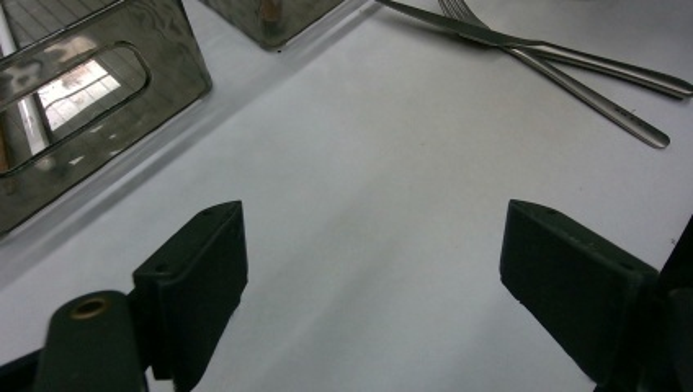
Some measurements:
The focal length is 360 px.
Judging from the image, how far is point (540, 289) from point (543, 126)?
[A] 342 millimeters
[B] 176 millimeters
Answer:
[B] 176 millimeters
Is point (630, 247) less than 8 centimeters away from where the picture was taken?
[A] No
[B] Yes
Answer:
[A] No
